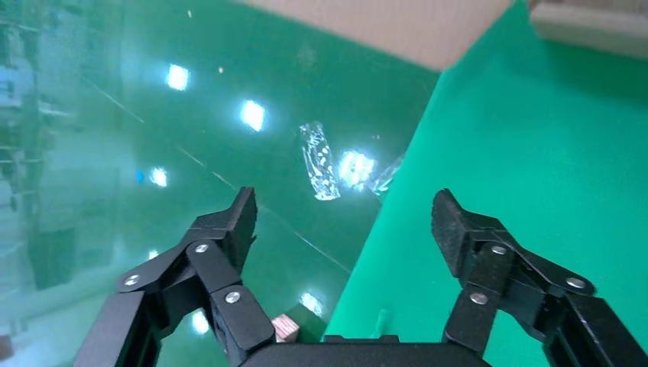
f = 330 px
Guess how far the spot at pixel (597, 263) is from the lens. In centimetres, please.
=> Looks like 19.7 centimetres.
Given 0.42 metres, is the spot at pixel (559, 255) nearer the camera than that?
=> yes
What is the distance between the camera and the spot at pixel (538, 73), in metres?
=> Approximately 0.198 metres.
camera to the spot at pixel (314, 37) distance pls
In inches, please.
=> It's 11.1 inches away.
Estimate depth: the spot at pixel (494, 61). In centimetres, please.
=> I'd estimate 20.8 centimetres.
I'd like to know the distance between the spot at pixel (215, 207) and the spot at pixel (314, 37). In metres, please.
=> That's roughly 0.226 metres.
